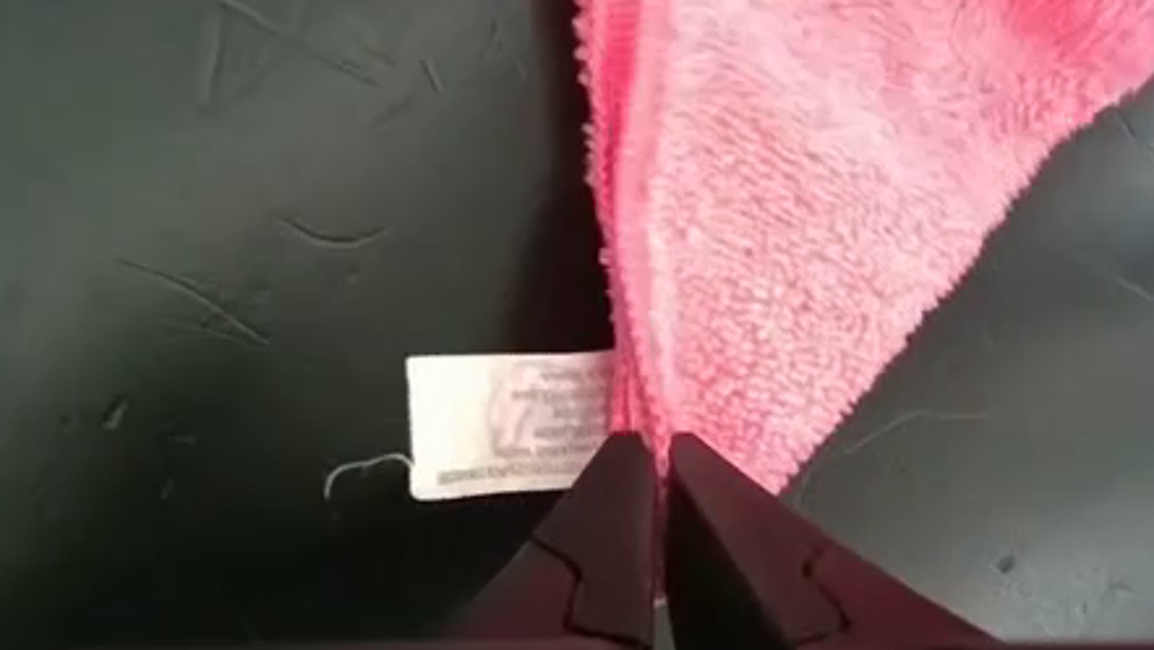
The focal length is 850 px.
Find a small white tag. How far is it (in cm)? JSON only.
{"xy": [505, 408], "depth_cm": 12.1}
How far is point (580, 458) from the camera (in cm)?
12.3
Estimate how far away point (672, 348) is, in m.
0.122
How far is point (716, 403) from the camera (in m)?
0.124
